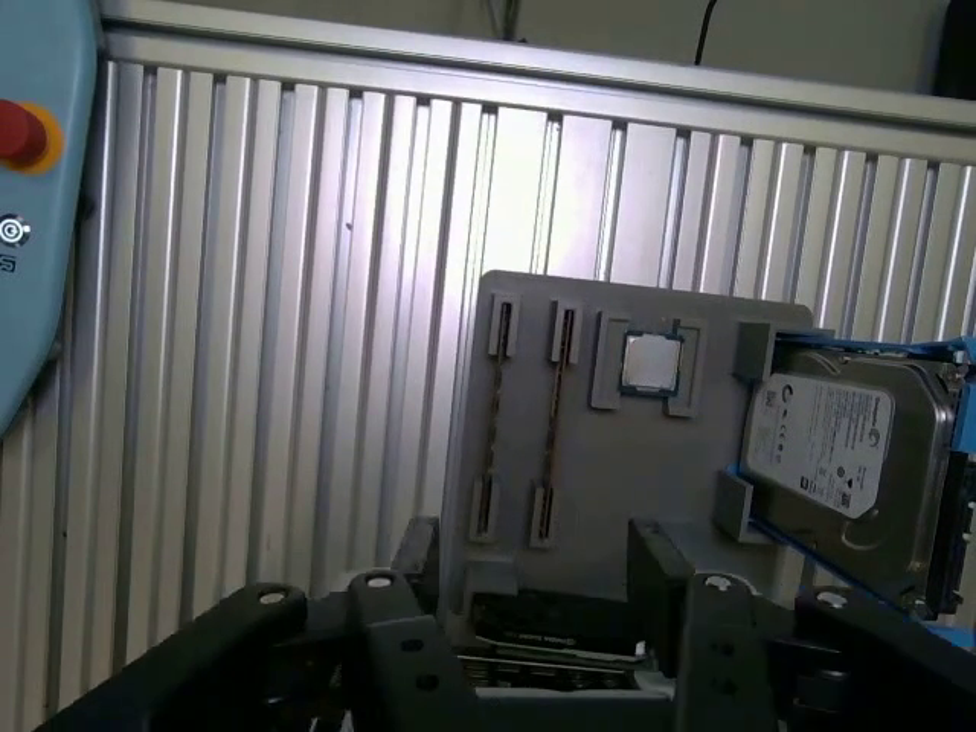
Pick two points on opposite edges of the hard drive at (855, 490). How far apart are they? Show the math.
Actual span ≈ 10.1 cm
Opposite edges: (843, 575), (875, 352)
Apparent span = √((875 − 843)² + (575 − 352)²) = 225 px
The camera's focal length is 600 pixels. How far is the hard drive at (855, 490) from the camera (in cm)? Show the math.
Depth = focal length × actual span / apparent span = 600 × 10.1 / 225 = 26.9 cm
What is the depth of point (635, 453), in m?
0.367
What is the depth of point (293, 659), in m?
0.097
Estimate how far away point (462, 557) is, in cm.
37.1
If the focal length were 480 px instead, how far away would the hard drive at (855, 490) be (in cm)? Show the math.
Depth = focal length × actual span / apparent span = 480 × 10.1 / 225 = 21.5 cm
